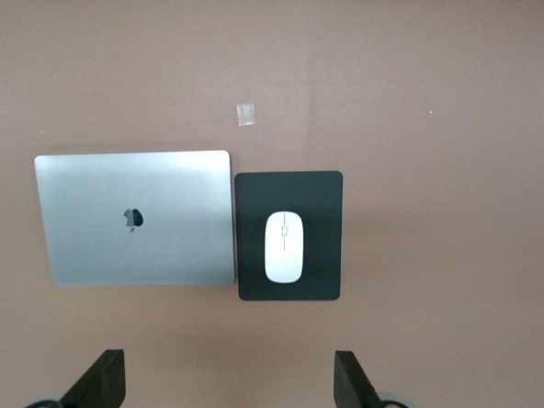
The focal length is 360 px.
Input: In the gripper's frame, what's the up/down move from the current aim to the mouse? Roughly is fine.
Output: 2 centimetres up
Input: 60 centimetres forward along the gripper axis — would that still leave it short of the mouse? True or false?
Output: false
Input: The mouse sideways from the fingers: how far? Roughly is fine.
Output: 6 centimetres to the right
